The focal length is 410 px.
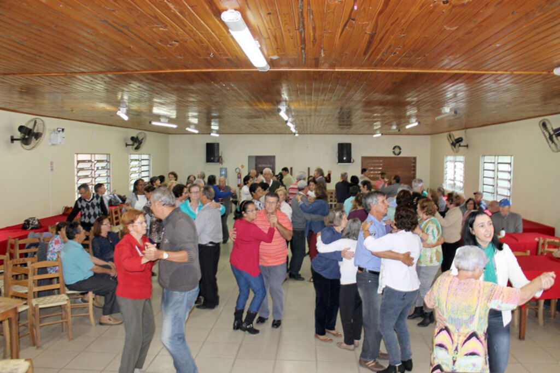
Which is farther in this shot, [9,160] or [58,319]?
[9,160]

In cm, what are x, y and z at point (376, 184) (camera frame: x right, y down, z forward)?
(278, -5, 1168)

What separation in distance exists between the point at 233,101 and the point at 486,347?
5.58m

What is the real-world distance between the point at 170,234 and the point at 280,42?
1852mm

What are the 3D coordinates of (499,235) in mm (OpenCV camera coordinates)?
(1855, 411, 3422)

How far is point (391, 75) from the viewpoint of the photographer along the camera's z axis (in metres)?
4.68

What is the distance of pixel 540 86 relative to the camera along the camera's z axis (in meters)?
5.32

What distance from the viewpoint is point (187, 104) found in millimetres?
7426

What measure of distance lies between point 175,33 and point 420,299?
165 inches

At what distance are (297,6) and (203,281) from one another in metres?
3.97

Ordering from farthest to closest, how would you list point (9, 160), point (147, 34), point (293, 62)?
point (9, 160) → point (293, 62) → point (147, 34)

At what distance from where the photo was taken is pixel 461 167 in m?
13.6

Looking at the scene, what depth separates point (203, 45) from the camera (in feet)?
11.6

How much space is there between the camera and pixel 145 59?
13.3 ft

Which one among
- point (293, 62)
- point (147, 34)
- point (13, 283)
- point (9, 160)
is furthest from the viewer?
point (9, 160)

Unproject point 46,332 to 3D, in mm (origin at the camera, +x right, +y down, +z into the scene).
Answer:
(-2805, 1752, 4859)

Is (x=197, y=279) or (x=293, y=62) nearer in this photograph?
(x=197, y=279)

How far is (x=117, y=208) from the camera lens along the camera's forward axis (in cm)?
967

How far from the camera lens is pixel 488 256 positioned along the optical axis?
290cm

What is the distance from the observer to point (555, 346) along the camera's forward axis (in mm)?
4488

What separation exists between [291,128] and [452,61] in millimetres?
8848

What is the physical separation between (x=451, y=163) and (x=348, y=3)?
13.3m

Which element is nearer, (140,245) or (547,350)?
(140,245)
